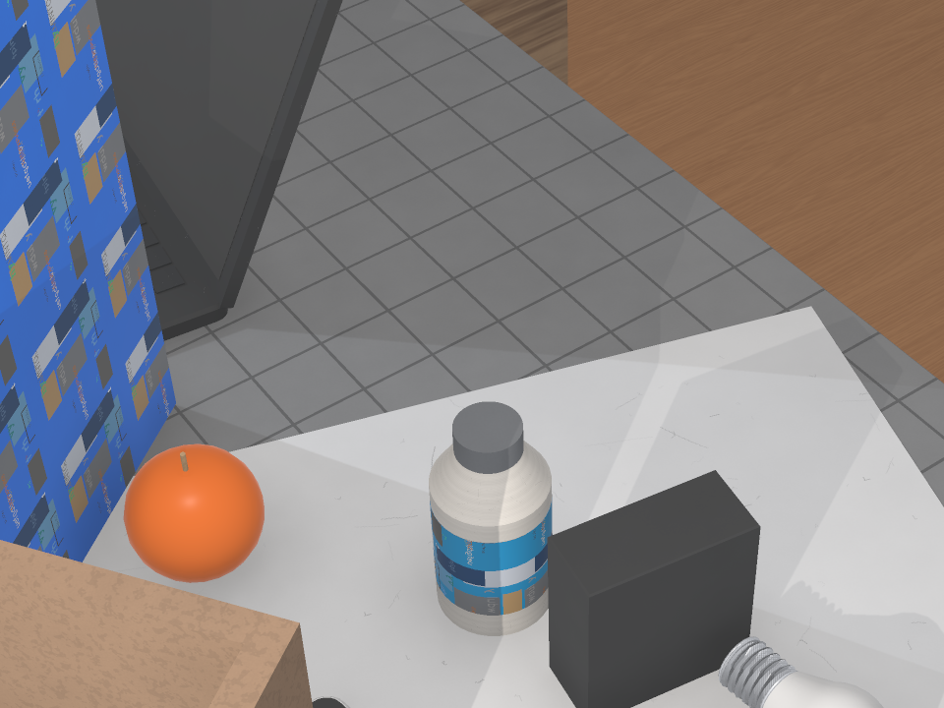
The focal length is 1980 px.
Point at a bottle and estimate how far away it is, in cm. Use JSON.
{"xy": [491, 523], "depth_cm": 83.7}
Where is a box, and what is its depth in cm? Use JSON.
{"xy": [651, 593], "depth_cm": 80.9}
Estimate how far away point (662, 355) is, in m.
1.015
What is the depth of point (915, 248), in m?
2.110
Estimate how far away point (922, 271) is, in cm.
208.3
